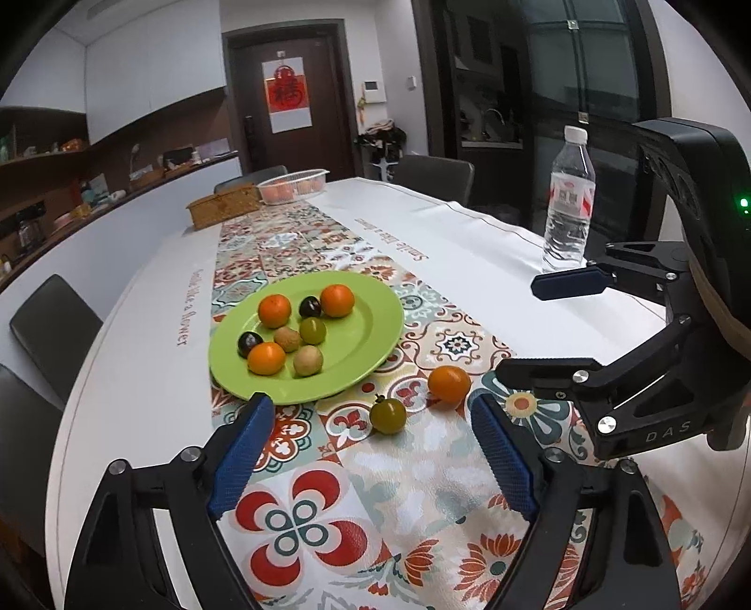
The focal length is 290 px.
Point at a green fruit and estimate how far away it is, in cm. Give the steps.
Location: (387, 414)
Edge pixels: (369, 412), (406, 419)
Size in pixels = √((406 - 369)² + (419 - 412)²) = 38 px
True size ≈ 2.7 cm
Distance from the camera = focal length × true size / size in pixels = 290 × 2.7 / 38 = 20.6 cm
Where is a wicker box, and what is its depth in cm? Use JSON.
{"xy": [241, 200], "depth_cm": 86.1}
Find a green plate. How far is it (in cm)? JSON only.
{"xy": [361, 339], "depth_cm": 29.3}
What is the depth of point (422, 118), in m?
1.647
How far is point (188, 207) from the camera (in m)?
0.796
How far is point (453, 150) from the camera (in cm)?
173.6
